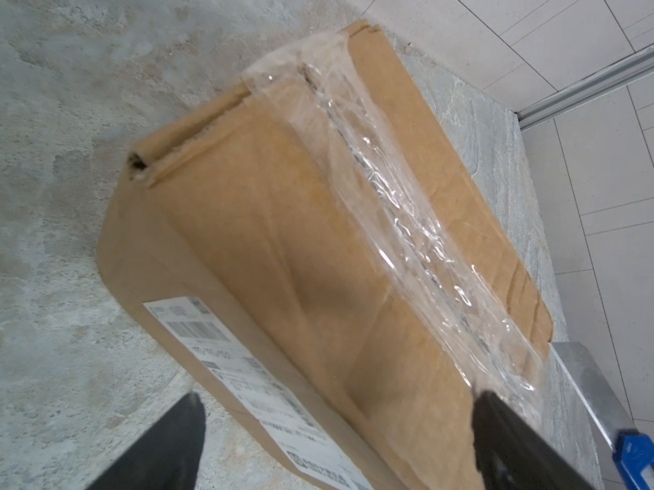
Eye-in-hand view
### Suppose the photo fades out column by column, beginning on the right. Is the slim blue plastic utility knife @ x=645, y=471 gone before the middle of the picture?
[a] yes [b] no
[a]

### Viewed in portrait after an anticlockwise quarter-turn, does the slim blue plastic utility knife @ x=645, y=471 lie toward the top or bottom?
[a] top [b] bottom
[a]

